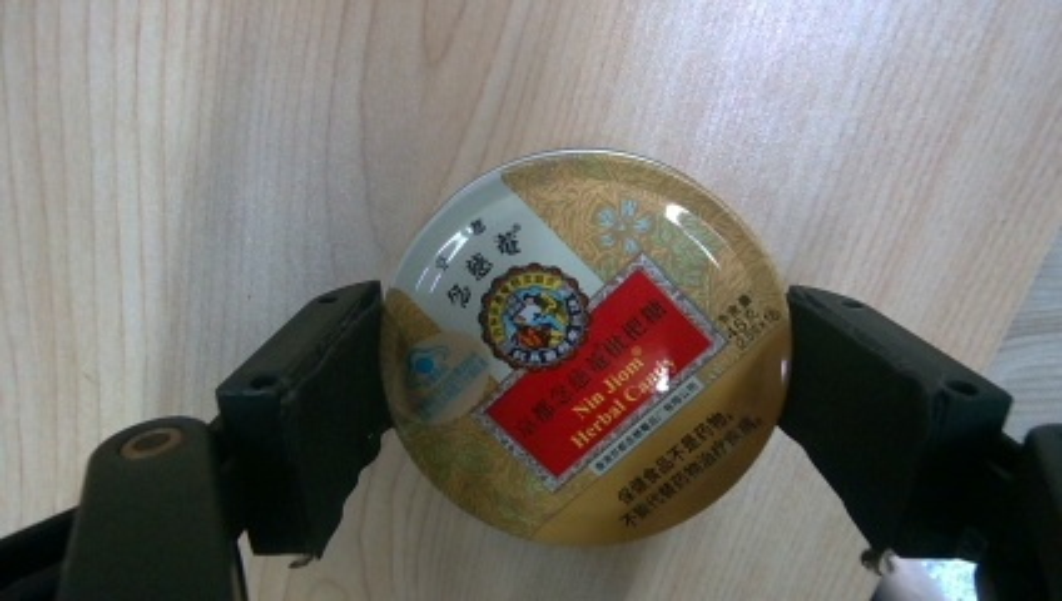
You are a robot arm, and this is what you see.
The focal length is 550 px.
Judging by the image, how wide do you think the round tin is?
6.1 cm.

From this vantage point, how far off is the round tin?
8.0 cm.

